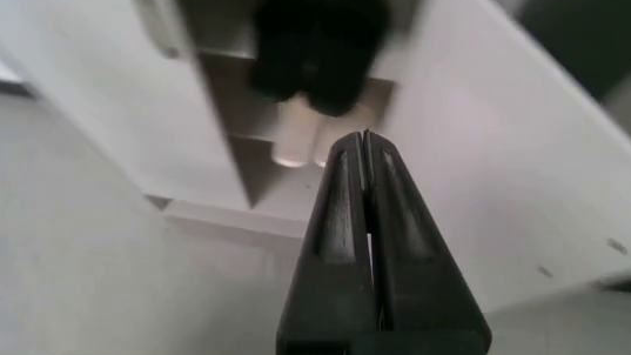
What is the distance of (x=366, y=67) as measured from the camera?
1.667 ft

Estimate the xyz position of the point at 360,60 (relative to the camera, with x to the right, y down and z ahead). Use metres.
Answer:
(0.060, -0.156, 0.505)

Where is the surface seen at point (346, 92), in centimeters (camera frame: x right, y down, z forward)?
(4.2, -11.5, 51.4)

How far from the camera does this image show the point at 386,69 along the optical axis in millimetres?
525

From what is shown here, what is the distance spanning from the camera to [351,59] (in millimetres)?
504

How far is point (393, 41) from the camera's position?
1.707 ft

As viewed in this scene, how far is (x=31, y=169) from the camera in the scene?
1122mm

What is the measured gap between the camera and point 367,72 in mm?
513

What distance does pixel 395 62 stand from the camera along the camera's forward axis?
1.704ft

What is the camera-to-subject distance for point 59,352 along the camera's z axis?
89.2 cm
